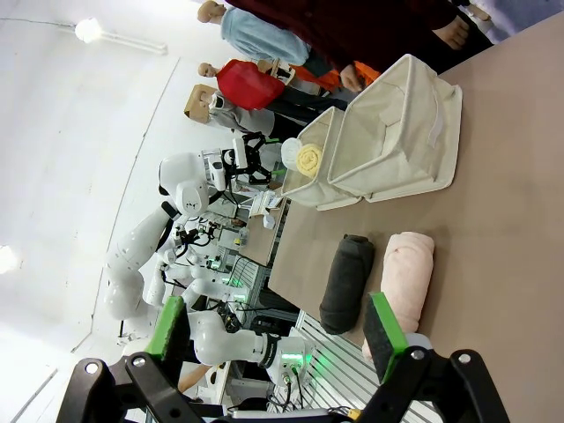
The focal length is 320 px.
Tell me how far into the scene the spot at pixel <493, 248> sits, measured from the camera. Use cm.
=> Somewhere near 38.0cm.
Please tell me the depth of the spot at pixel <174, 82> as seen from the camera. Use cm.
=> About 442.5cm from the camera.
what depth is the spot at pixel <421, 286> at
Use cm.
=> I'd estimate 45.5cm.
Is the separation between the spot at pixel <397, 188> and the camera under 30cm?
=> no
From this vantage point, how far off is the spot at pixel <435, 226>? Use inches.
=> The camera is 20.0in from the spot at pixel <435, 226>.
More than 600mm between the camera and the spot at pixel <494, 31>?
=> yes
